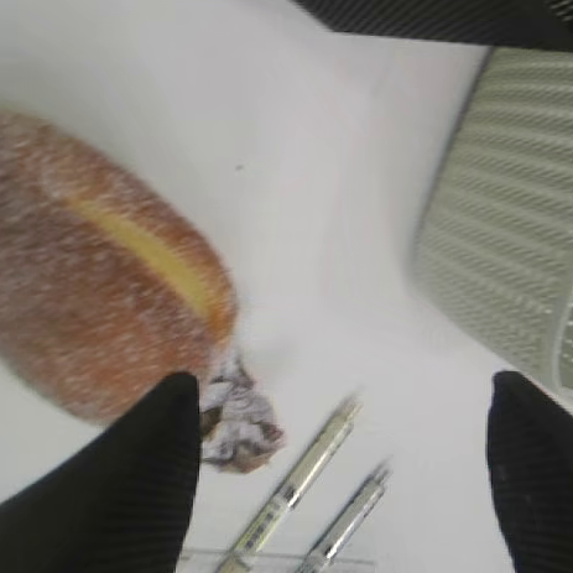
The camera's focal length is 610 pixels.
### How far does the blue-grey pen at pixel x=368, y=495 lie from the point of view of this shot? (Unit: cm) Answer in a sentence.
The blue-grey pen at pixel x=368, y=495 sits about 34.0 centimeters away.

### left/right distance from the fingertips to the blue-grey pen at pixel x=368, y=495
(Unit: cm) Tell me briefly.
Looks like 1.5 centimeters to the right.

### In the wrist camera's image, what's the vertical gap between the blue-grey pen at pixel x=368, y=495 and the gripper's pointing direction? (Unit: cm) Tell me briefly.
Just 17.4 centimeters down.

